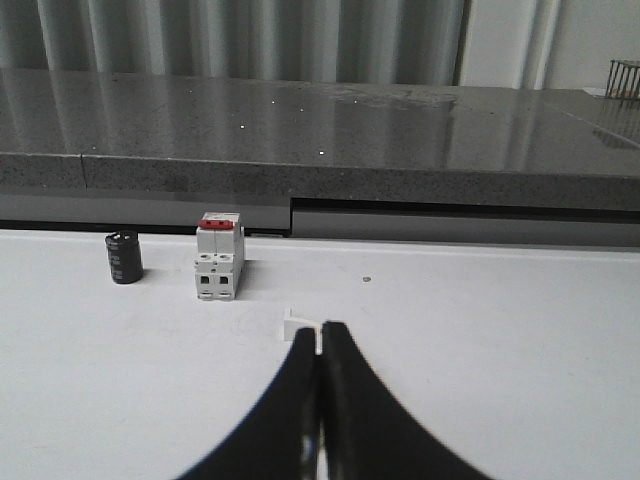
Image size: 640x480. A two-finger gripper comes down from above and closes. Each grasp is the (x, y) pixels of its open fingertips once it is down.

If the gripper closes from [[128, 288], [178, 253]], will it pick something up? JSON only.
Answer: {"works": false, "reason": "misses"}

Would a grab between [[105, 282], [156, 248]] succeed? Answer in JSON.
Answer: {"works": true}

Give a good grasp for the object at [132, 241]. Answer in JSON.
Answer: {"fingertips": [[100, 262], [149, 266]]}

